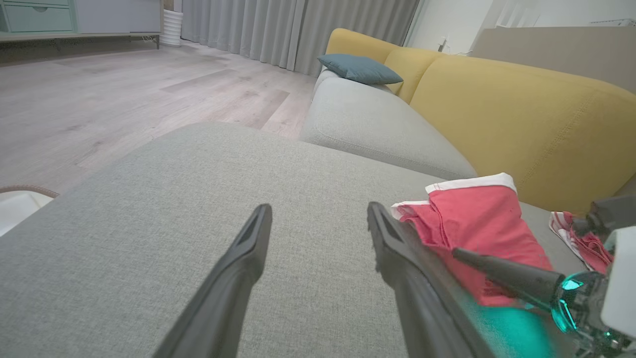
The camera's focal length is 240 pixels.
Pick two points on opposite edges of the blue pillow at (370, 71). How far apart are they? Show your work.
True size ≈ 65.3 cm
Edges: (318, 56), (402, 81)
Apparent size = √((402 − 318)² + (81 − 56)²) = 88 px
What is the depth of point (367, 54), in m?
2.586
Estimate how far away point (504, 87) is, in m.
0.798
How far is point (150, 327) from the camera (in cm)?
16.5
